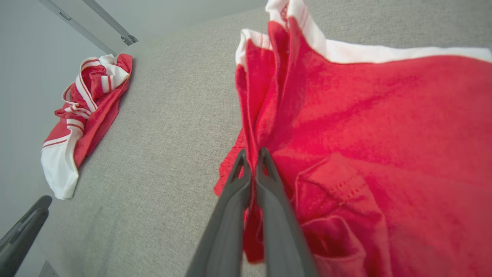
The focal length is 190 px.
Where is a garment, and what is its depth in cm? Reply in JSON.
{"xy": [87, 114], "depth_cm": 32.2}
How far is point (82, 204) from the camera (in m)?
0.273
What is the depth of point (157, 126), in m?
0.256
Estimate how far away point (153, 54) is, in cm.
37.6
